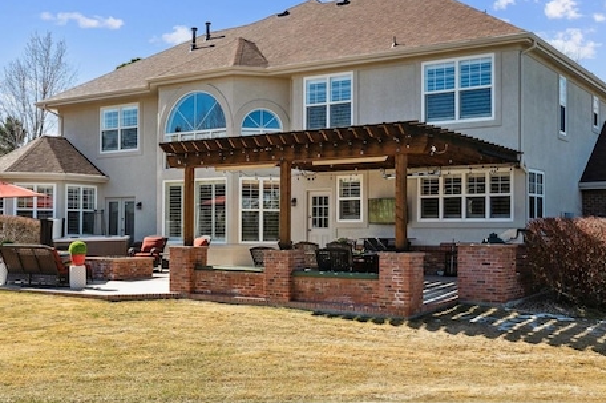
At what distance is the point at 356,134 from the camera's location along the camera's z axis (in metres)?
12.0

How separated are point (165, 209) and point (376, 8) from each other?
359 inches

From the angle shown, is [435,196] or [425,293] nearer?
[425,293]

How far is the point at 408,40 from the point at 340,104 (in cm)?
253

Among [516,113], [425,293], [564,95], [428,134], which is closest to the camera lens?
[428,134]

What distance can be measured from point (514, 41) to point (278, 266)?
7836 millimetres

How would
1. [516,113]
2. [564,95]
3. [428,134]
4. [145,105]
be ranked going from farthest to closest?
1. [145,105]
2. [564,95]
3. [516,113]
4. [428,134]

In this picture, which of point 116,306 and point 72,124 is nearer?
point 116,306

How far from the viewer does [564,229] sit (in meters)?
12.5

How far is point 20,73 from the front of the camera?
3769 centimetres

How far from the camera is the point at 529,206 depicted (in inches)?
649

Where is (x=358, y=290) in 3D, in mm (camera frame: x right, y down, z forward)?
(983, 1581, 11986)

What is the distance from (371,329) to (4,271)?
32.0 feet

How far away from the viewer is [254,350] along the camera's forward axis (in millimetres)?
8894

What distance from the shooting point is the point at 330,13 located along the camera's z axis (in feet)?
72.6

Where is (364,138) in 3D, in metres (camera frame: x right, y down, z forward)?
(1.11, -1.13, 12.01)

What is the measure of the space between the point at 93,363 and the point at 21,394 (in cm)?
139

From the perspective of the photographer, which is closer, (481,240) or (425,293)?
(425,293)

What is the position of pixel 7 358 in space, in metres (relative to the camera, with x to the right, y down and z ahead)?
(-3.67, 1.94, 8.45)

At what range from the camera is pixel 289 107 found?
19.6 metres

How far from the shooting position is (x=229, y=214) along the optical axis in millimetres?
19298

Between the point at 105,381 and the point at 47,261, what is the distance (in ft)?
28.5

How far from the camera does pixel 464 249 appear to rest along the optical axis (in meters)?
12.8
